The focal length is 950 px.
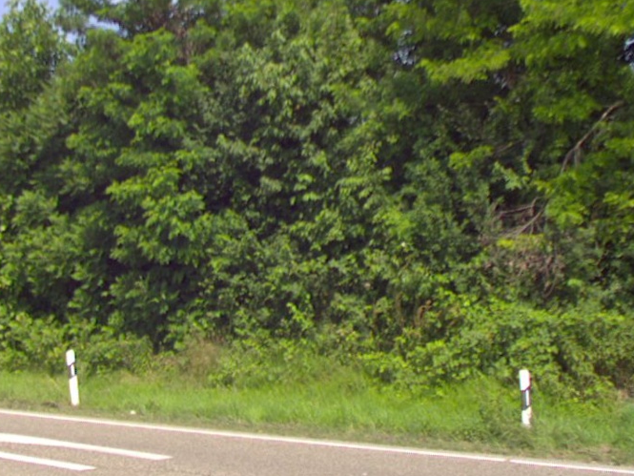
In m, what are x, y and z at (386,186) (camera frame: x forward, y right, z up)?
(17.45, 1.16, 0.88)

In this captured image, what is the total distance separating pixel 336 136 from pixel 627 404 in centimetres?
650

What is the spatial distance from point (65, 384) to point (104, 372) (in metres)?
0.88

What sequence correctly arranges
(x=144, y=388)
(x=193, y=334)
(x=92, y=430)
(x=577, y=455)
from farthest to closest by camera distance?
(x=193, y=334), (x=144, y=388), (x=92, y=430), (x=577, y=455)

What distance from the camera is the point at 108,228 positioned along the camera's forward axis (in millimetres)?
19248

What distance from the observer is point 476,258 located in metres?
15.9

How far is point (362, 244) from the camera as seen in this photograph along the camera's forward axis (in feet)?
57.7

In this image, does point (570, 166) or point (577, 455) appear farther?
point (570, 166)

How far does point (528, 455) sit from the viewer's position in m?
11.5

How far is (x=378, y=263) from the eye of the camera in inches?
656

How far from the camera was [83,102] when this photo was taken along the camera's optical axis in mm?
20854

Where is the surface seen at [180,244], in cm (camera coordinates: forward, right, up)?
(1864, -270, -12)

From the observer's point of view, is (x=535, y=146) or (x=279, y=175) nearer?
(x=535, y=146)

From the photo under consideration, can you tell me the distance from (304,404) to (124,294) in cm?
655

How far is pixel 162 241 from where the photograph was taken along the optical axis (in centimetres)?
1835

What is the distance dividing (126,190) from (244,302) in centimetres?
316

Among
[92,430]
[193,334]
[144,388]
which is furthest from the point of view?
[193,334]

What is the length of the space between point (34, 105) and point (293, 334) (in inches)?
344

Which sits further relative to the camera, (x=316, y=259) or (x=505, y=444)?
(x=316, y=259)

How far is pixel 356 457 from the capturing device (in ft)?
36.0

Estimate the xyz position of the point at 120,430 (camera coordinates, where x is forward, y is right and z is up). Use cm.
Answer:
(1315, -278, -265)

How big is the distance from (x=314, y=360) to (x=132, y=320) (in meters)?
4.56

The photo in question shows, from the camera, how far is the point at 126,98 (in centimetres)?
1815
